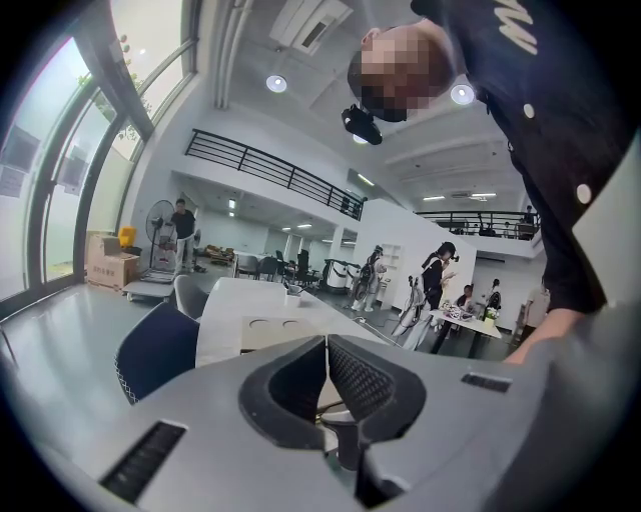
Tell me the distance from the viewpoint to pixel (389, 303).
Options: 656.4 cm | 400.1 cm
400.1 cm
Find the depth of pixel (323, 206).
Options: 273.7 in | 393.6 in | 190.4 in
190.4 in
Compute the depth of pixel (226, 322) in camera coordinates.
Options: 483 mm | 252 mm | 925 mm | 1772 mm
483 mm
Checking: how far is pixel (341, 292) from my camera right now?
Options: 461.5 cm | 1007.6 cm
461.5 cm
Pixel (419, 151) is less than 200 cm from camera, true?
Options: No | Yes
No
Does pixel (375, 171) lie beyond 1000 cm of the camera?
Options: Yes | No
No
